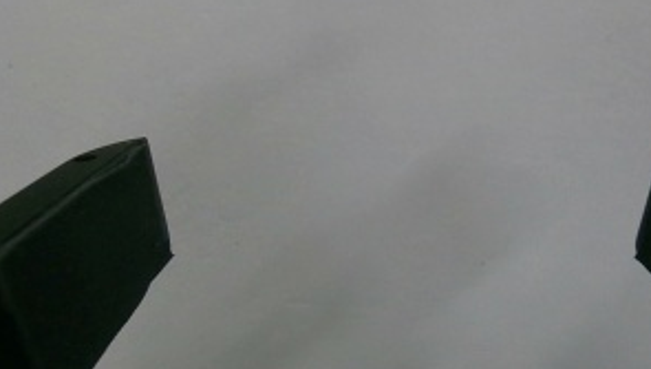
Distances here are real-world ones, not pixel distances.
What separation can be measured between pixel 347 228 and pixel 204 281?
5.1 centimetres

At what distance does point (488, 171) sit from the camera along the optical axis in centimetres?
17.6

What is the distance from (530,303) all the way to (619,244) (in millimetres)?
42

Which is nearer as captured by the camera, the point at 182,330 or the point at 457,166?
the point at 182,330

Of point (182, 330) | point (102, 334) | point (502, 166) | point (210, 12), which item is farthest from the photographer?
point (210, 12)

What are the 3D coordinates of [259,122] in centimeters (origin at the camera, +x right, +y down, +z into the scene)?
(-2.4, -2.3, 18.6)

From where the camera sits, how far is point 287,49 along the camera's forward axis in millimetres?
200

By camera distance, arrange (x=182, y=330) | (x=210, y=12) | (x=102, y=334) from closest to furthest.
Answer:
(x=102, y=334) → (x=182, y=330) → (x=210, y=12)

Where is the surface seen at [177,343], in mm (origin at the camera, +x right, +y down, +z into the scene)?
(-46, 50, 154)

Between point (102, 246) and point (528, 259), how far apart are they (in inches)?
5.42

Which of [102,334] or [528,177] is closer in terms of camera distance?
[102,334]

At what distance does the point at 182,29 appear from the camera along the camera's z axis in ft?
0.67

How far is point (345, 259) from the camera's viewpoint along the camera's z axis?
0.16 m

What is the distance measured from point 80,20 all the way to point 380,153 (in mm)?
134

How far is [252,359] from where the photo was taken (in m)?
0.15

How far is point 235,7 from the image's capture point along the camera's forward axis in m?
0.21

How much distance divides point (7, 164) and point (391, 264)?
5.49 inches

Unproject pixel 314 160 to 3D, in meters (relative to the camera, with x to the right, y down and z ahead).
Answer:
(-0.004, -0.009, 0.179)

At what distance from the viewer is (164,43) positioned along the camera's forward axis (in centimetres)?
20.2

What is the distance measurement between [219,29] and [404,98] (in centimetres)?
8.2

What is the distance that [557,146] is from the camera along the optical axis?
180 mm

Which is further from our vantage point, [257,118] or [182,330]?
[257,118]

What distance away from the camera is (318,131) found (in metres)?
0.18
